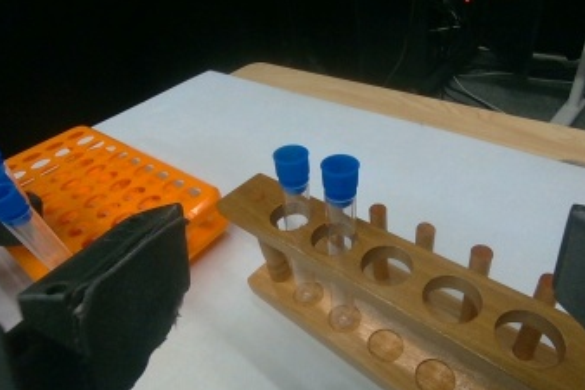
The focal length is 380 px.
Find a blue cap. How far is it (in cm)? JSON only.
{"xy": [289, 155], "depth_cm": 17.0}
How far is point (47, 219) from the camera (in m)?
0.285
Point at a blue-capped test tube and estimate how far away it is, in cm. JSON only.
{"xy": [2, 201], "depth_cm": 18.3}
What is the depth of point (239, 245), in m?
0.307
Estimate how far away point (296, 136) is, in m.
0.431
